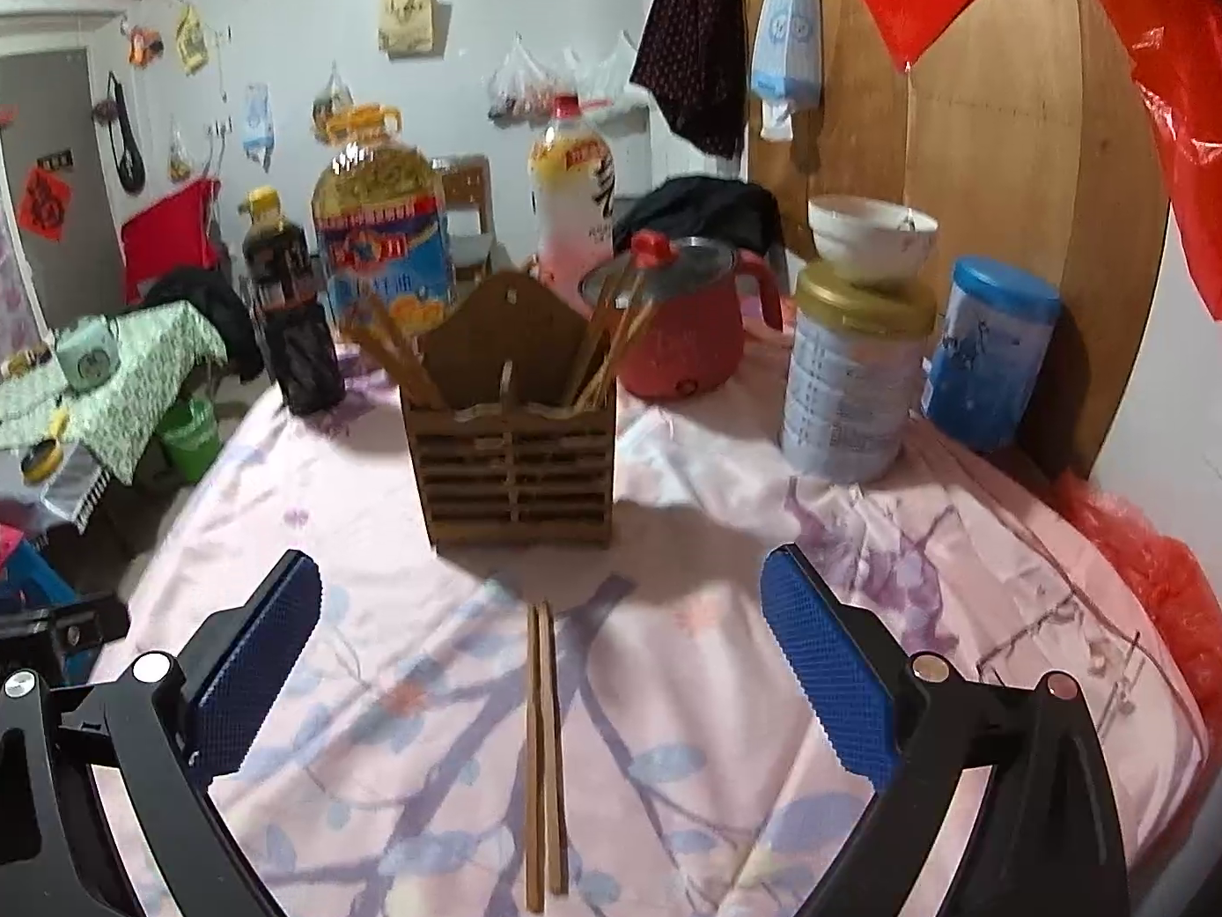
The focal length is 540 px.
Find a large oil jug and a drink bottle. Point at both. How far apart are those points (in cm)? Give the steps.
Large oil jug: at (383, 251), depth: about 59.9 cm
Drink bottle: at (572, 189), depth: about 59.2 cm
Difference in the image plane: about 23.1 cm
Depth difference = 59.9 - 59.2 = 0.7 cm
Distance = sqrt(difference in the image plane^2 + depth difference^2) = sqrt(23.1^2 + 0.7^2) = 23.1 cm
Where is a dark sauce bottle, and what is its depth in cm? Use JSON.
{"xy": [290, 330], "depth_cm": 55.9}
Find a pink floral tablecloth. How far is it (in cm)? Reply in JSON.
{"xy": [383, 718], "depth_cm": 28.5}
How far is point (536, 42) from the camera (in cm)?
211.8
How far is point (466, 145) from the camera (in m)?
2.377
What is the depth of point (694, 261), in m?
0.522
